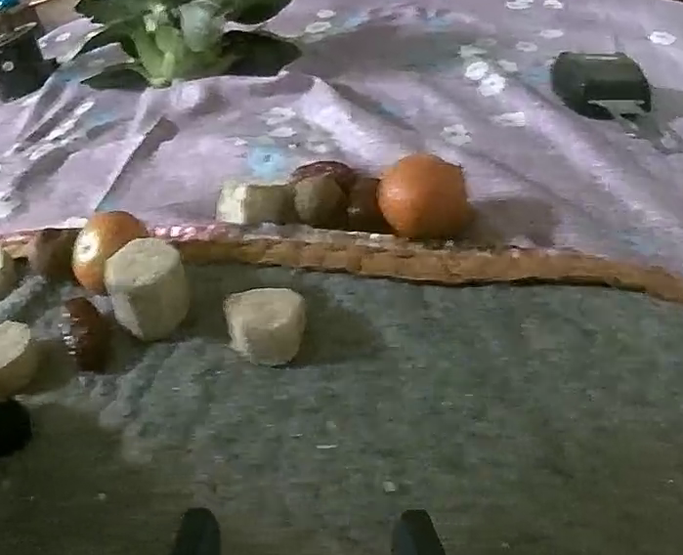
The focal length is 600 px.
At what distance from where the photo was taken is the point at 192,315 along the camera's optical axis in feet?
0.710

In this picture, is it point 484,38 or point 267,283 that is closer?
point 267,283

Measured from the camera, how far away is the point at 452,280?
0.670 feet

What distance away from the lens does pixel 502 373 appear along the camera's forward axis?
0.178 meters

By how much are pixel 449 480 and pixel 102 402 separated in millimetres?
119

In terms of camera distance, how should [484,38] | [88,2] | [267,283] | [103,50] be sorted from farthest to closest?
[103,50] > [484,38] > [88,2] > [267,283]

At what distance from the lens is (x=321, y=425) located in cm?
17.4

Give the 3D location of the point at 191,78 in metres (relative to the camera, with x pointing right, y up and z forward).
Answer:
(-0.101, 0.142, 0.397)

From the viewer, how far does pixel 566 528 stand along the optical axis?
138mm

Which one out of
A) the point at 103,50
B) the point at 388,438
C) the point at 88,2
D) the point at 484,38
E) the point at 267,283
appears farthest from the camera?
the point at 103,50

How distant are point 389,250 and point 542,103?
0.168m

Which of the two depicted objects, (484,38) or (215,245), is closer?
(215,245)

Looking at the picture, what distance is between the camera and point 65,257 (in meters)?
0.230

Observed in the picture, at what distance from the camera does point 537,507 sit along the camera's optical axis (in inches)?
5.67

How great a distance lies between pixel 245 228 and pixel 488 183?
0.107 meters

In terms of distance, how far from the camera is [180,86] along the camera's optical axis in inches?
15.08

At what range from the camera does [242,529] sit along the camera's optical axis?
15.0 cm

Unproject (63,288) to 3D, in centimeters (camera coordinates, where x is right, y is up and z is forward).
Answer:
(-11.9, -0.2, 23.9)

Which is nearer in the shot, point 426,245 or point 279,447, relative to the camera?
point 279,447

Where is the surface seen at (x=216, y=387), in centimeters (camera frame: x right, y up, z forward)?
(-4.1, -3.5, 19.1)

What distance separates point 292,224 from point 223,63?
0.721 ft

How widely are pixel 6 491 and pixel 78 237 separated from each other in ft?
0.342

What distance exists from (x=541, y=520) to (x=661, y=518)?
0.112 ft
